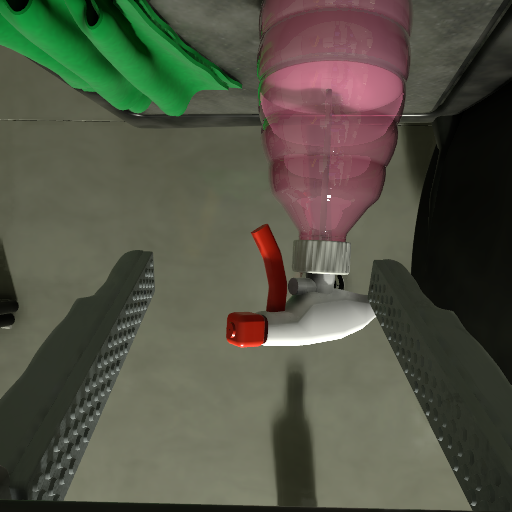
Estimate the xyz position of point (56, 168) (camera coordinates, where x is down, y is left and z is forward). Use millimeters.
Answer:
(-129, 294, 656)

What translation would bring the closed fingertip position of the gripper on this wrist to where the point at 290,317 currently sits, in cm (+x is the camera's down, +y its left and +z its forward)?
(2.5, -1.6, 6.7)

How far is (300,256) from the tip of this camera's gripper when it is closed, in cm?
8.1

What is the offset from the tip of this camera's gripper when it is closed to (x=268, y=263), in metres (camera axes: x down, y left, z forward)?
(-0.003, -0.004, 0.066)

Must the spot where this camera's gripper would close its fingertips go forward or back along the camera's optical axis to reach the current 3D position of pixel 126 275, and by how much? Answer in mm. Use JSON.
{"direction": "back", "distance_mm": 25}

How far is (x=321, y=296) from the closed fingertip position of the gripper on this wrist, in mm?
86

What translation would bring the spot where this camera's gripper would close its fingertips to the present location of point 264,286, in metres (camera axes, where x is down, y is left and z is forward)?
(0.035, -0.009, 0.444)

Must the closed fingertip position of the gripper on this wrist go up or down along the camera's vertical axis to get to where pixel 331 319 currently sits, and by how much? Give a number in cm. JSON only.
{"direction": "down", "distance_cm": 2.8}

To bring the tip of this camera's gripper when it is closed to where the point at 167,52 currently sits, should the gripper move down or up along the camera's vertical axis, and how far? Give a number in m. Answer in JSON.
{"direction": "up", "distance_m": 0.163}

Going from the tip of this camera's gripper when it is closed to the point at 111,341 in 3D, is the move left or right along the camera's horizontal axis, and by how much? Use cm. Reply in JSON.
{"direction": "left", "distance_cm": 3.9}

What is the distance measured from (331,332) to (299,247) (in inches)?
2.00

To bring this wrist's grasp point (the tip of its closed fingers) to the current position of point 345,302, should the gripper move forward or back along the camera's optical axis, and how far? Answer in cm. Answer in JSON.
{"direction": "forward", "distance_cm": 8.6}

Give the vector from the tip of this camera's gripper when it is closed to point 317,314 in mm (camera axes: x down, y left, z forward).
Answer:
(25, -31, 75)

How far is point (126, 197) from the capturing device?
0.641 m

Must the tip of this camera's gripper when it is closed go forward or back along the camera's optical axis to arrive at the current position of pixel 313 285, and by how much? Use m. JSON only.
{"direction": "forward", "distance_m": 0.080}

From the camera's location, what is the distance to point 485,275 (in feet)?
1.278

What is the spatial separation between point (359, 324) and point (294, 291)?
0.048 meters

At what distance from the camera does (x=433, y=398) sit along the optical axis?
0.359ft

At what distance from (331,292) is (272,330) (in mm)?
45

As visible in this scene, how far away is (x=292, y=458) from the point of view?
1.984ft
